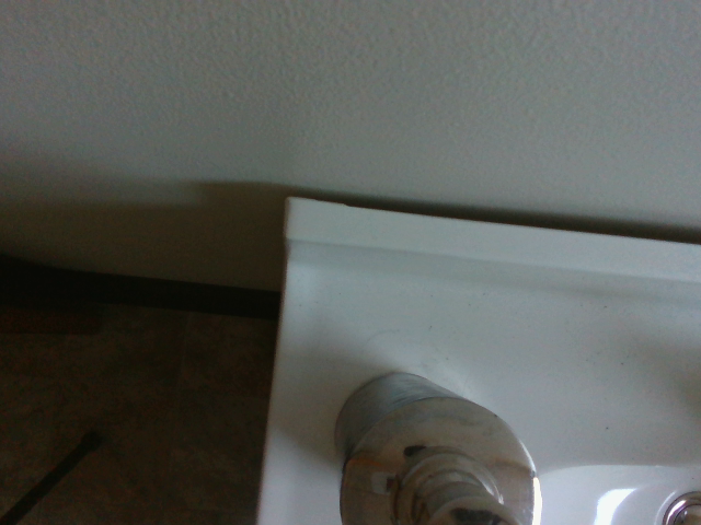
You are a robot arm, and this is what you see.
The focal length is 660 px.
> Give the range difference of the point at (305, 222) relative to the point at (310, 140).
Something like 0.046 m.
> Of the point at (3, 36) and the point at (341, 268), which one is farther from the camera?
The point at (341, 268) sits farther back.
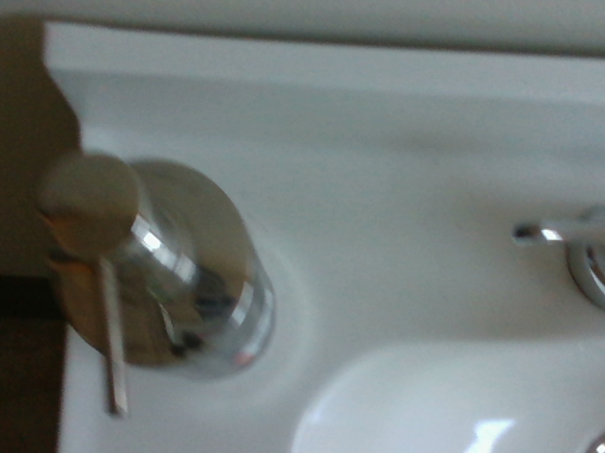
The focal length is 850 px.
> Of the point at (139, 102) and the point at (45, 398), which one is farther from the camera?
The point at (45, 398) sits farther back.
